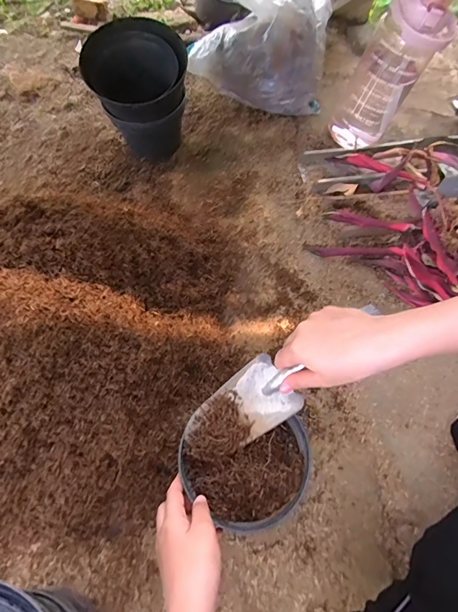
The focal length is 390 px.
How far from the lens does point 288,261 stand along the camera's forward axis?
680mm

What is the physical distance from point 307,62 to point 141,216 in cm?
45.8

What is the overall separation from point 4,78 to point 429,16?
870 millimetres

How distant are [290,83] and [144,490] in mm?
764

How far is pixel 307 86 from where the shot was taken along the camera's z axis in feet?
2.503

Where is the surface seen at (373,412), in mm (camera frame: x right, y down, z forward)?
(215, 157, 577)

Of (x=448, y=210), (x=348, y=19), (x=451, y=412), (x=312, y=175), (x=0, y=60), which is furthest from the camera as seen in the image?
(x=348, y=19)

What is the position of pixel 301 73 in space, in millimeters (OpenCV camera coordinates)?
(147, -466, 748)

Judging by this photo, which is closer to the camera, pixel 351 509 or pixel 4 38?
pixel 351 509

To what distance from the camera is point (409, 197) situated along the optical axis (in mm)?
687

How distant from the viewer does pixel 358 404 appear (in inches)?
23.19

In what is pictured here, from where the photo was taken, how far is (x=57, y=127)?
817 millimetres

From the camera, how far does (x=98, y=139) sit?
0.798m

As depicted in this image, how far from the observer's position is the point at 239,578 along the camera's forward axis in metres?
0.495

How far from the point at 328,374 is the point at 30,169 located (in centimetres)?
70.7

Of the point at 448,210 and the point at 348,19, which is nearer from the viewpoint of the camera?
the point at 448,210

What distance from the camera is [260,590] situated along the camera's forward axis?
1.613ft

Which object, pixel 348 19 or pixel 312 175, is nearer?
pixel 312 175

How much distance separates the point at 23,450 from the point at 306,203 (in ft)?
1.954

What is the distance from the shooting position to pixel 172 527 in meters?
0.379

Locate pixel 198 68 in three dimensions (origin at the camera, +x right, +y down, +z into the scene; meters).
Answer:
(-0.063, -0.491, 0.775)

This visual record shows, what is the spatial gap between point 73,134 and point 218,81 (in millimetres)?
326

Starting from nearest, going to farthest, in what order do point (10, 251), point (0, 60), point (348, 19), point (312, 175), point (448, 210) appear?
point (10, 251), point (448, 210), point (312, 175), point (0, 60), point (348, 19)
